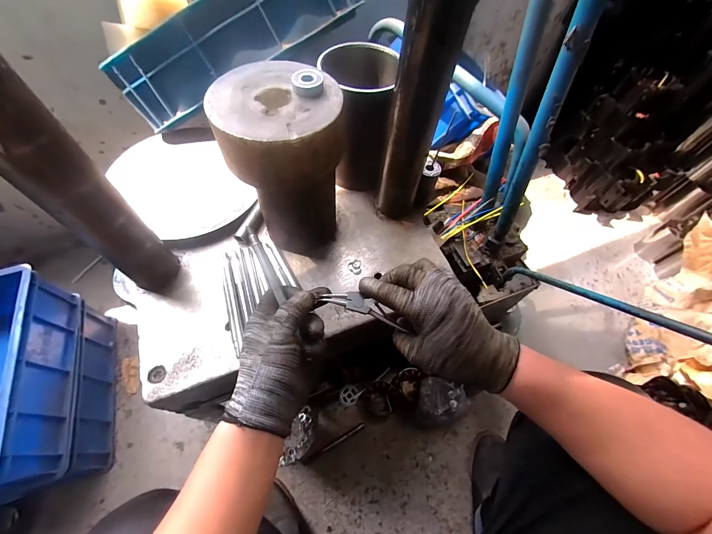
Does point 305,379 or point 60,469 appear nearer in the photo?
point 305,379

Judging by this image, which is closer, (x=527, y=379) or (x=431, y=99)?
(x=527, y=379)

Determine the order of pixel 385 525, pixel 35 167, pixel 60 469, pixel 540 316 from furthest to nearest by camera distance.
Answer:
pixel 540 316
pixel 385 525
pixel 60 469
pixel 35 167

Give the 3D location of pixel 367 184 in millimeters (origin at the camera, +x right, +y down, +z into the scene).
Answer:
(21, -146, 544)

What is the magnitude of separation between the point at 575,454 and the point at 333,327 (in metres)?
0.302

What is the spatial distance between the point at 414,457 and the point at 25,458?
739 mm

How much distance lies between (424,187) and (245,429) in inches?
16.74

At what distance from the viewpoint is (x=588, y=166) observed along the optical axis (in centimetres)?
108.5

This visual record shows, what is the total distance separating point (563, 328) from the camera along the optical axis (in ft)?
2.997

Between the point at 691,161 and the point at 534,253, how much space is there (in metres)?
0.575

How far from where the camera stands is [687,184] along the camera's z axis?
42.28 inches

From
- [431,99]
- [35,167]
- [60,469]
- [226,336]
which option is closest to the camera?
[35,167]

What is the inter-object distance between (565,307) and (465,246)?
0.570 m

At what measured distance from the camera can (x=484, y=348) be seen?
303 millimetres

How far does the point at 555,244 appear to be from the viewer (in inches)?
50.85

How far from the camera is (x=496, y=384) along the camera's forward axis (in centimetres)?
30.1

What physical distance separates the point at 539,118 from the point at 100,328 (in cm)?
106.2

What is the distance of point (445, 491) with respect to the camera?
706mm

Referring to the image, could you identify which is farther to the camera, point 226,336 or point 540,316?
point 540,316

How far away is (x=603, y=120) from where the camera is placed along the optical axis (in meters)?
1.042

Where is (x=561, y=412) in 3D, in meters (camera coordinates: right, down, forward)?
(0.206, 0.146, 0.308)

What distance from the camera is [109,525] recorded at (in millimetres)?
293

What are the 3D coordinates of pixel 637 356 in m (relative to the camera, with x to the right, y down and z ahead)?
(0.662, 0.211, 0.720)
